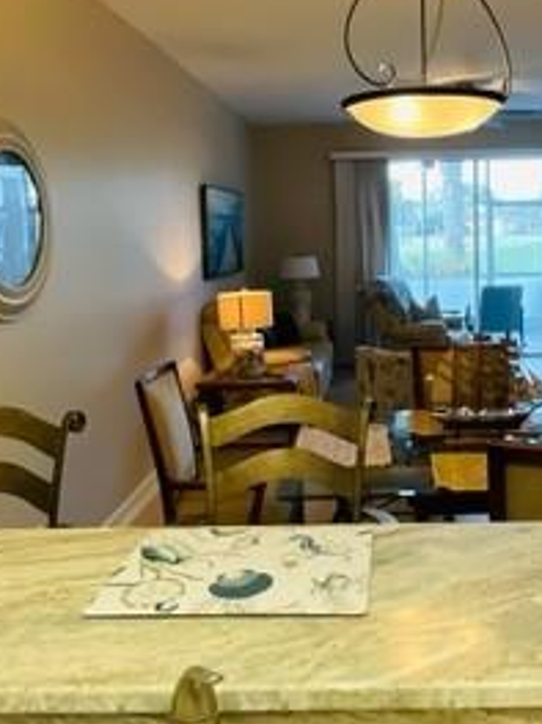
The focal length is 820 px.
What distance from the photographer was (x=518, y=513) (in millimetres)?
2095

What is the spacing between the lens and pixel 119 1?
4.06m

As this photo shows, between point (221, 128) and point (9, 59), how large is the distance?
4.18 meters

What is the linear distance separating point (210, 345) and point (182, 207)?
1016mm

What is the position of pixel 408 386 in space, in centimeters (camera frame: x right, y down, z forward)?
(84, 14, 485)

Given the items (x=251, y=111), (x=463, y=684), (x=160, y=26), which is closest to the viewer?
(x=463, y=684)

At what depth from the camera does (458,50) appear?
16.8 ft

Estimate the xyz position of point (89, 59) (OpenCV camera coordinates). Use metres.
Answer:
(-0.84, -1.44, 3.93)

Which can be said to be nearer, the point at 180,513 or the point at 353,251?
the point at 180,513

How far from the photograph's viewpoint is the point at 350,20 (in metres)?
4.32

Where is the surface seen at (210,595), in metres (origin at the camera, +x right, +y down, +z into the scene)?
(-0.07, 0.30, 1.12)

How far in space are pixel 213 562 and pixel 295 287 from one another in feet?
24.7

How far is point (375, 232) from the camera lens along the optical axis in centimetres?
894

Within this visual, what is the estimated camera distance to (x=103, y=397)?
4.15 metres

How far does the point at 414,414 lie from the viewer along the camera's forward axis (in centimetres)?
387

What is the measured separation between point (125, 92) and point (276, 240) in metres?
4.75

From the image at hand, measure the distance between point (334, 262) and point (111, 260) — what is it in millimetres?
5117

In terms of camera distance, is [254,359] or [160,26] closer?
[160,26]

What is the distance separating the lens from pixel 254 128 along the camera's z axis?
8.89 meters

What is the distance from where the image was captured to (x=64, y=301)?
3.66 metres

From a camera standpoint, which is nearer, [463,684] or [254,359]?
[463,684]

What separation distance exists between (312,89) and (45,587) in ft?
19.5

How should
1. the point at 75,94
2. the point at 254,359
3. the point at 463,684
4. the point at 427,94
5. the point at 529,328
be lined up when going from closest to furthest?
the point at 463,684 < the point at 427,94 < the point at 75,94 < the point at 254,359 < the point at 529,328
